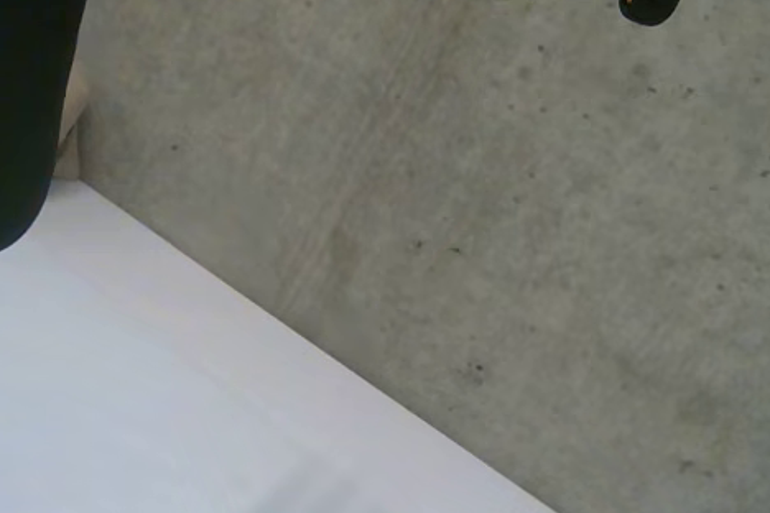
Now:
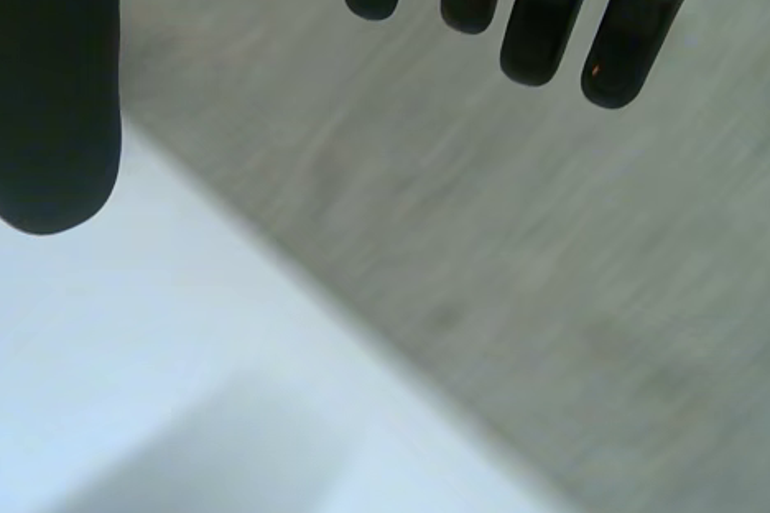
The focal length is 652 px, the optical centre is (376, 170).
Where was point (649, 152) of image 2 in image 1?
[640, 187]
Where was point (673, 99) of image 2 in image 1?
[654, 135]
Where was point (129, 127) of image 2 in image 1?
[146, 231]
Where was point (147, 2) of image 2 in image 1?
[153, 112]
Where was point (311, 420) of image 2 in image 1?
[354, 488]
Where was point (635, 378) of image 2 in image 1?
[668, 412]
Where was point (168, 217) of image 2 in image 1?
[193, 310]
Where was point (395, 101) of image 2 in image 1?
[396, 173]
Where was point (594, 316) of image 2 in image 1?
[617, 354]
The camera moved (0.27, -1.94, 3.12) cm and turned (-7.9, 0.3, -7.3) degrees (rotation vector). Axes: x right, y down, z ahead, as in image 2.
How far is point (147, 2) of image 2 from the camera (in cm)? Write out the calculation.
Match in image 1: (153, 112)
Lens distortion: small
With the camera's turn undone = (153, 112) rotated by (7.9, -0.3, 7.3) degrees = (159, -9)
Shift in x = 159 - 147 = 12 px
Pixels from centre = 159 - 376 = -217 px
Depth = (focal length × move right - pixels from centre × move ahead) / shift = (652 × 0.27 - (-217) × 3.12) / 12 = (176.04 - (-677.04)) / 12 = 853.08 / 12 = 71.1 cm
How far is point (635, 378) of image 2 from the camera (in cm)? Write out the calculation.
Match in image 1: (668, 412)
Lens distortion: small
With the camera's turn undone = (668, 412) rotated by (7.9, -0.3, 7.3) degrees = (625, 347)
Shift in y = 347 - 378 = -31 px
Pixels from centre = 347 - 170 = 177 px
Depth = (focal length × move down - pixels from centre × move ahead) / shift = (652 × (-1.94) - 177 × 3.12) / (-31) = (-1264.88 - 552.24) / (-31) = -1817.12 / (-31) = 58.6 cm
